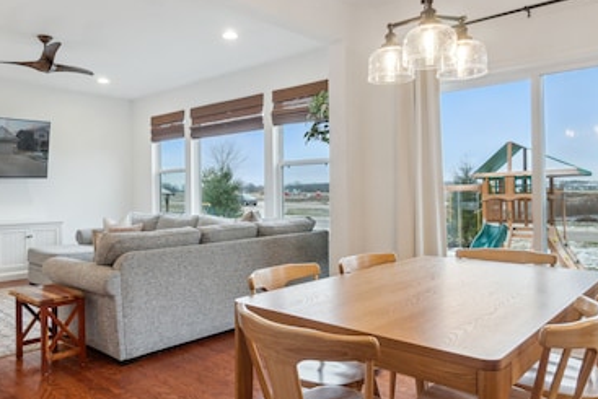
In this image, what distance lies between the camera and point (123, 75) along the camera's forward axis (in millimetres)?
6035

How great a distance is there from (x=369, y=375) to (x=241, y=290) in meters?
2.68

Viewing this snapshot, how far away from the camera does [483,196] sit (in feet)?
12.5

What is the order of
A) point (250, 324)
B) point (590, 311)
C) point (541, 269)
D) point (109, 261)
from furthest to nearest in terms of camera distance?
point (109, 261), point (541, 269), point (590, 311), point (250, 324)

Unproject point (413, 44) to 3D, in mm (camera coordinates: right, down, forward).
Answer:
(472, -656, 2097)

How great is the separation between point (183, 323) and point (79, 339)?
72 cm

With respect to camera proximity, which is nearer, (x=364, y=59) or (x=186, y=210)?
(x=364, y=59)

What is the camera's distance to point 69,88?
21.7 ft

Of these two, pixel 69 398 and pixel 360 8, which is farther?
pixel 360 8

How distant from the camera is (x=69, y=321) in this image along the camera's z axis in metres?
3.02

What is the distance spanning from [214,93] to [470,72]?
4.57m

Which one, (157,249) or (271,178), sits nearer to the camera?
(157,249)

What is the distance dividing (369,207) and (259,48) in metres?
2.21

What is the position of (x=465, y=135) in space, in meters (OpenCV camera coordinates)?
(1.28, -0.50, 3.91)

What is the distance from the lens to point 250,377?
162cm

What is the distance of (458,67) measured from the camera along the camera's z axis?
2.23m

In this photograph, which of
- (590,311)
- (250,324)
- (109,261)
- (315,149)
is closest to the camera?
(250,324)

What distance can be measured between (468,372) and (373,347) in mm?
221

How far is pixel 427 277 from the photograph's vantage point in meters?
2.19

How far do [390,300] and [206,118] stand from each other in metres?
5.15

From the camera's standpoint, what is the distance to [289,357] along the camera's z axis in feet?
3.86

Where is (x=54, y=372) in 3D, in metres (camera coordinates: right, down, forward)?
(-1.56, 1.10, 2.86)

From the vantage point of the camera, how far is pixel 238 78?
608 centimetres
